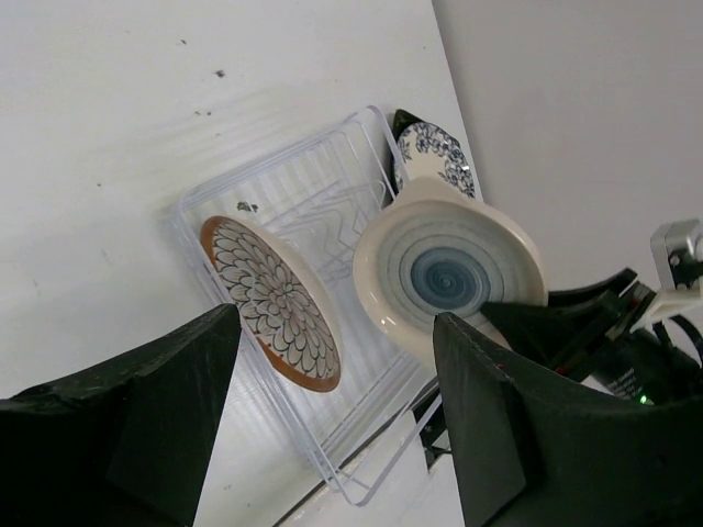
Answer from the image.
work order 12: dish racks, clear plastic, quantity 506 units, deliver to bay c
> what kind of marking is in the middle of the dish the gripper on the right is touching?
a blue swirl
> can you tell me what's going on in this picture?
a clear plastic rack on a white surface holds a patterned plate, while a robot gripper on the right holds a cream dish with a blue middle at the rack's edge.
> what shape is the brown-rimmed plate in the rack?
it's round, though it looks like an oval from this angle.
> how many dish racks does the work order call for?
506 units
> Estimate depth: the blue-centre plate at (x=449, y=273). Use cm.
41.0 centimetres
